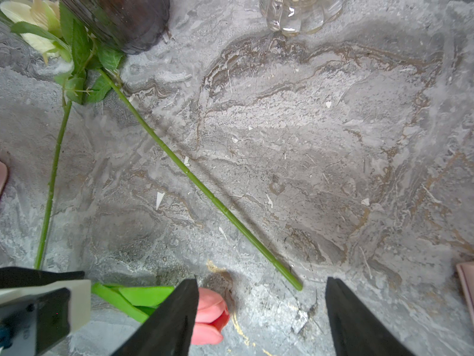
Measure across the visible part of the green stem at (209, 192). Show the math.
Actual span ≈ 30.8 cm
Edges: (111, 86), (300, 290)
Span in the image = √((300 - 111)² + (290 - 86)²) = 278 px
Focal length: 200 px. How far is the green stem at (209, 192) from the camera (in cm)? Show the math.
Distance = focal length × actual span / span in the image = 200 × 30.8 / 278 = 22.2 cm
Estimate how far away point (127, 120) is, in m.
0.252
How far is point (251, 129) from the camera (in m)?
0.202
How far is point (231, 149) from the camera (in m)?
0.205
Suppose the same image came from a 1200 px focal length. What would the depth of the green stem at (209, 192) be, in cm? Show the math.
Distance = focal length × actual span / span in the image = 1200 × 30.8 / 278 = 132.9 cm
